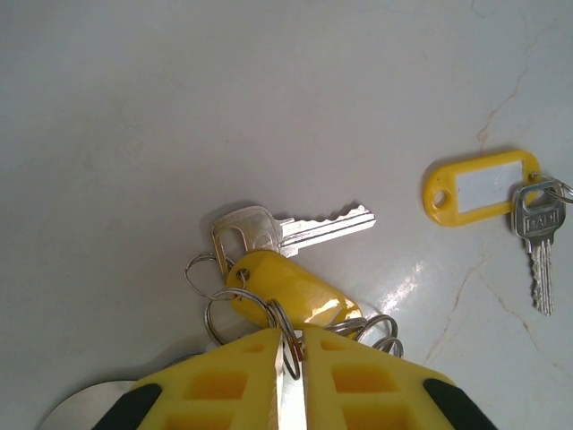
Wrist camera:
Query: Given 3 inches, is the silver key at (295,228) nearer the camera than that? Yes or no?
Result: no
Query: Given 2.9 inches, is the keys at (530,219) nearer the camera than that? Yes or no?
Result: no
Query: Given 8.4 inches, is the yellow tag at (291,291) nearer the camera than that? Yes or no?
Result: yes
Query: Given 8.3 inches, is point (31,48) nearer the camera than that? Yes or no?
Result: yes
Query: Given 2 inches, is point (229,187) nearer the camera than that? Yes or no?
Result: no
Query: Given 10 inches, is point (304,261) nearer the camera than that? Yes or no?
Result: yes
